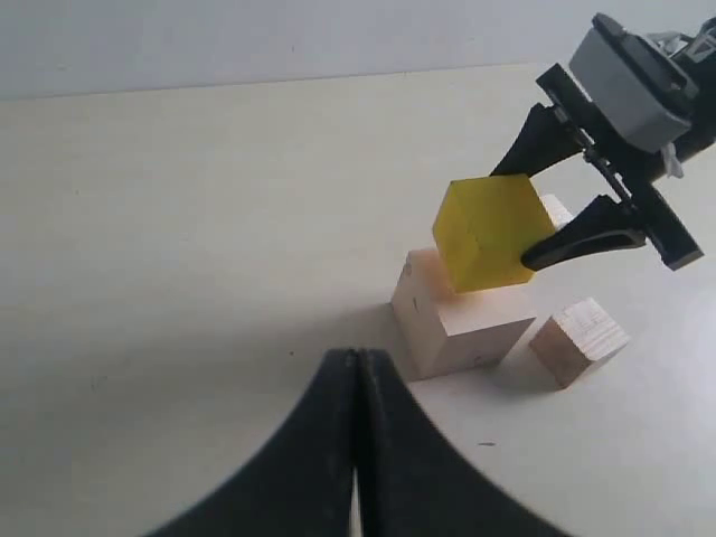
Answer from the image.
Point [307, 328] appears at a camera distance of 47.7 cm.
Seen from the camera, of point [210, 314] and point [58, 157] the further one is point [58, 157].
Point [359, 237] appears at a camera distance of 54.9 cm.
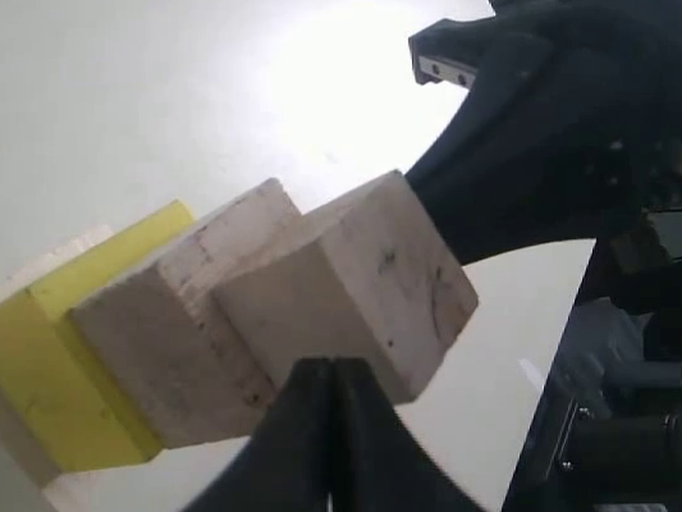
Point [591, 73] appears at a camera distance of 17.6 cm.
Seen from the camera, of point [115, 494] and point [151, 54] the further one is point [151, 54].
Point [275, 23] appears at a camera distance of 50.5 cm.
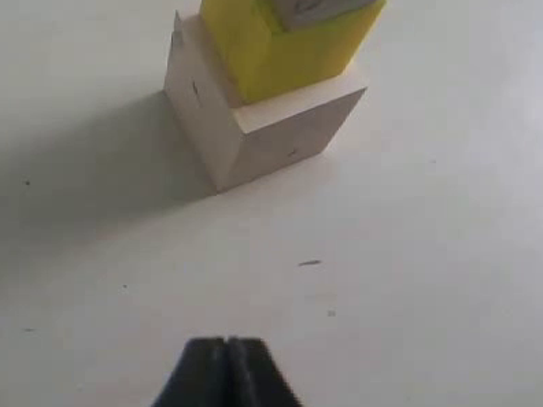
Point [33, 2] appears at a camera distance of 43.5 cm.
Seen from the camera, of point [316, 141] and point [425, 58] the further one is point [425, 58].
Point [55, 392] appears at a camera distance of 34.5 cm.
